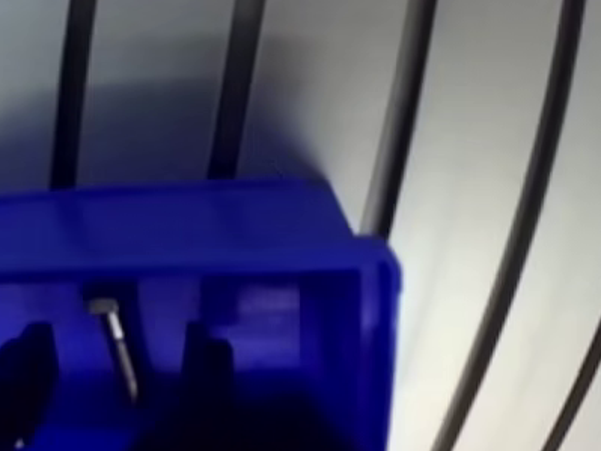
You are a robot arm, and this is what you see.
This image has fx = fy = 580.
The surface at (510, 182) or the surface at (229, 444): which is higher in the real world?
the surface at (229, 444)
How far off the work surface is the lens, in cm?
17.2 cm
